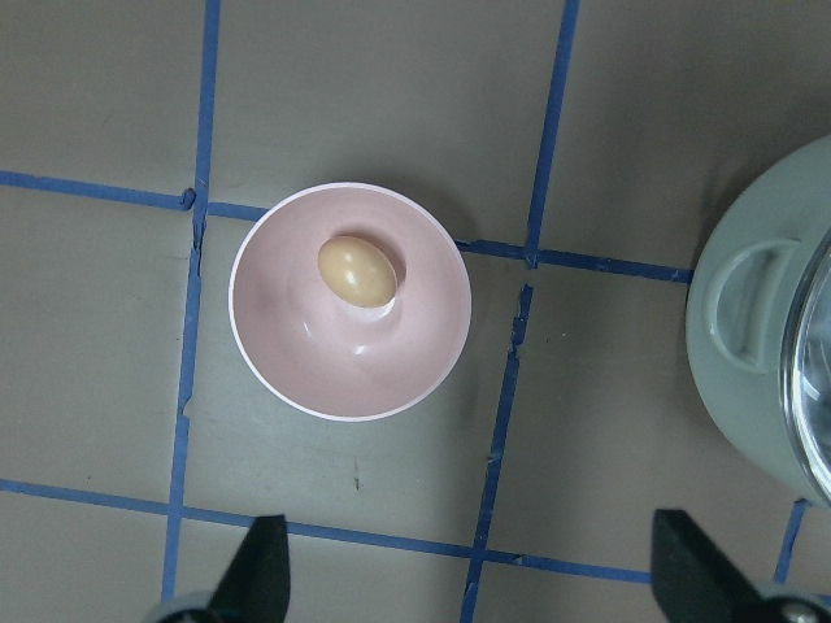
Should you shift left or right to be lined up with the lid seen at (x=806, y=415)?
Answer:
It's right for the lid seen at (x=806, y=415).
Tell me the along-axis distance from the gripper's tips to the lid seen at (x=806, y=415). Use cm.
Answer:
Roughly 15 centimeters.
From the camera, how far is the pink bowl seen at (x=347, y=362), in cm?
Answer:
It's about 43 centimeters away.
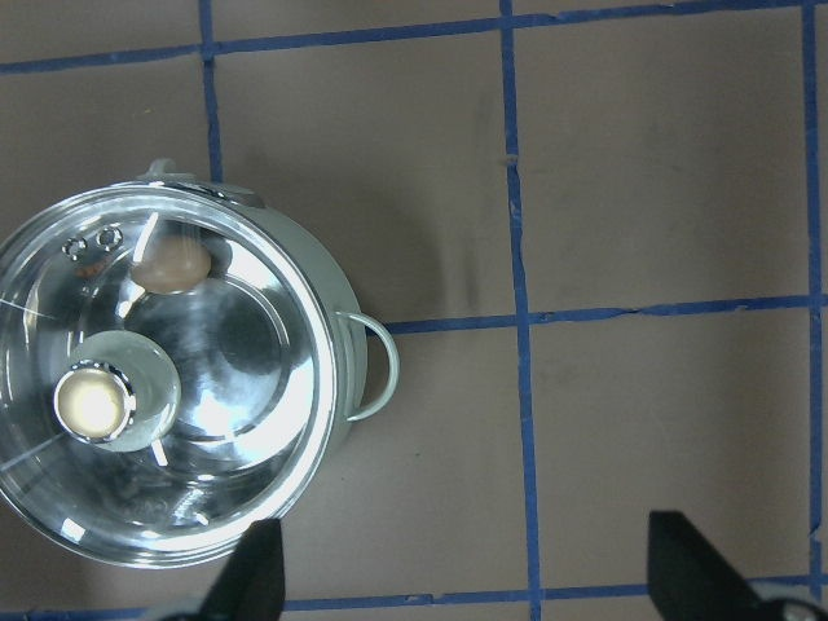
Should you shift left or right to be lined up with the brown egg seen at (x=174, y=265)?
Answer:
It's left for the brown egg seen at (x=174, y=265).
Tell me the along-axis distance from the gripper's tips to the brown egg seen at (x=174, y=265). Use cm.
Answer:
Roughly 28 centimeters.
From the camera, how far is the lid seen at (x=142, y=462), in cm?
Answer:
It's about 44 centimeters away.
